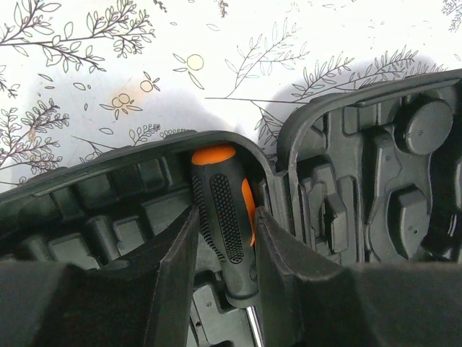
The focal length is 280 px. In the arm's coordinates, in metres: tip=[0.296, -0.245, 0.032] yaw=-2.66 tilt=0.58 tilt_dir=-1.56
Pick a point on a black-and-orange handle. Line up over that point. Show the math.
Black-and-orange handle: at (224, 199)
Where the gripper would land: (225, 212)
Error right in the picture ≈ -0.001 m
Error up in the picture ≈ 0.009 m
Picture right, in the arm's axes = (cos(yaw), sin(yaw)) = (cos(-2.66), sin(-2.66)) = (-0.886, -0.463)
Picture up, in the arm's axes = (-sin(yaw), cos(yaw)) = (0.463, -0.886)
Move = error right × picture right + error up × picture up = -0.001 × (-0.886, -0.463) + 0.009 × (0.463, -0.886) = (0.005, -0.008) m
Target = tip + move = (0.296, -0.245) + (0.005, -0.008) = (0.301, -0.253) m
Length of the move = √(0.005² + (-0.008)²) = 0.009 m
Lined up before moving (within 0.02 m)? 0.009 < 0.02, so yes
